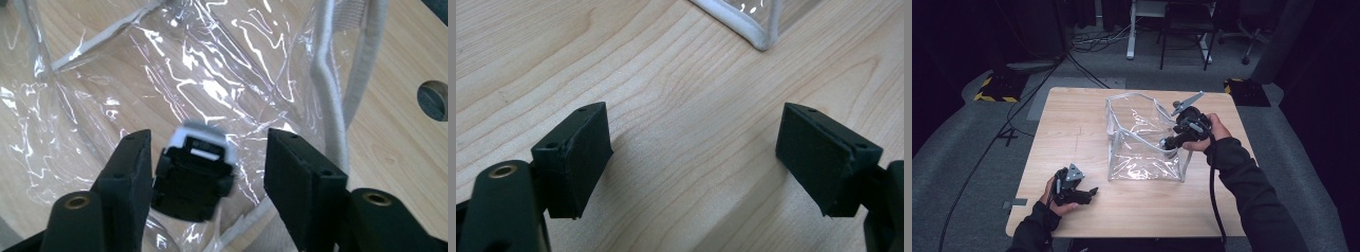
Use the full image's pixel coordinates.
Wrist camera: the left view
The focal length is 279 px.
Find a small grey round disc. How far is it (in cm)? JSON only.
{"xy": [436, 100], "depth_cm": 31.5}
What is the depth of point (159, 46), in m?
0.30
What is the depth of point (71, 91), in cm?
28.3
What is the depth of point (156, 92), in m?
0.29
